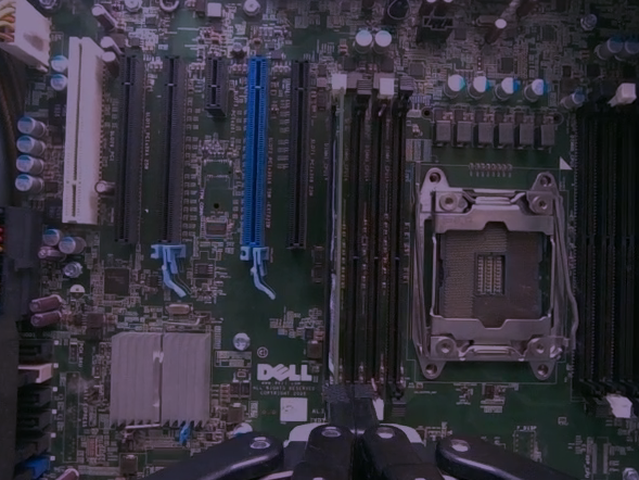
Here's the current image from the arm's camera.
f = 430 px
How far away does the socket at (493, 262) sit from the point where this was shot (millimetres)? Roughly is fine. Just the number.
210
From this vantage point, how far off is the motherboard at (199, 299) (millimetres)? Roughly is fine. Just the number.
211
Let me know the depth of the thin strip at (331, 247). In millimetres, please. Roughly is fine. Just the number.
209
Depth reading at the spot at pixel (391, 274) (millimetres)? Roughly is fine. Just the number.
208
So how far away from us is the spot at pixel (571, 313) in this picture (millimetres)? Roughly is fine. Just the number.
209
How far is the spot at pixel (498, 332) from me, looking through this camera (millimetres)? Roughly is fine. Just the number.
207
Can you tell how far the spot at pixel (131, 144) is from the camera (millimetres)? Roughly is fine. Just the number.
203
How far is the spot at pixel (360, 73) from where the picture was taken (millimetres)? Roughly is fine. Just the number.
213
